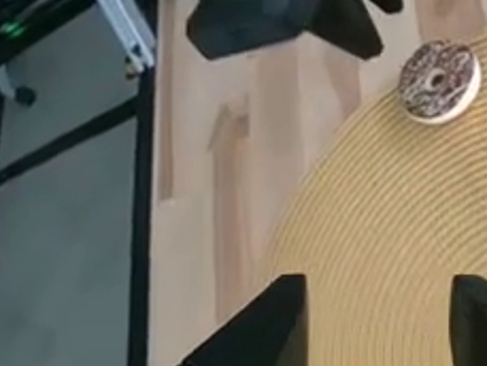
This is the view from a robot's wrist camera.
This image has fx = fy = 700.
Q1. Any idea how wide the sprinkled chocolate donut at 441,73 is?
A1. Best guess: 4.5 cm.

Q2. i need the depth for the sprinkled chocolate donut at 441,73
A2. Its depth is about 38.3 cm.

